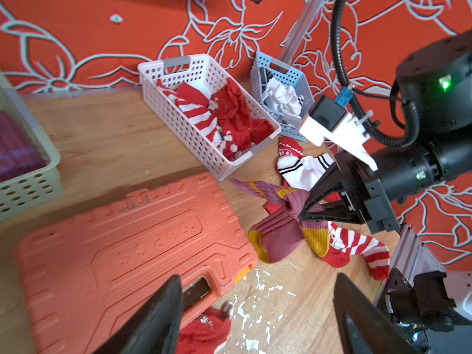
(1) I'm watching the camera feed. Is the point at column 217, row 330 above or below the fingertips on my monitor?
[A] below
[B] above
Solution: [A] below
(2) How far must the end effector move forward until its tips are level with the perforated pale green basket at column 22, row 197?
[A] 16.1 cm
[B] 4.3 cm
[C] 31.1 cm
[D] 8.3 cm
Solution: [A] 16.1 cm
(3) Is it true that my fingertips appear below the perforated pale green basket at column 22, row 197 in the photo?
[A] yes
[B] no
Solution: [A] yes
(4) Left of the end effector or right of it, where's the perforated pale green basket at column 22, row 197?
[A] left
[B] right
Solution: [A] left
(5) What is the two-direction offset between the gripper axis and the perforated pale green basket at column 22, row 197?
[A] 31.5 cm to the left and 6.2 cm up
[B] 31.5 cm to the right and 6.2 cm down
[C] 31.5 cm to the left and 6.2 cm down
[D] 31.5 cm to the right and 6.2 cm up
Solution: [C] 31.5 cm to the left and 6.2 cm down
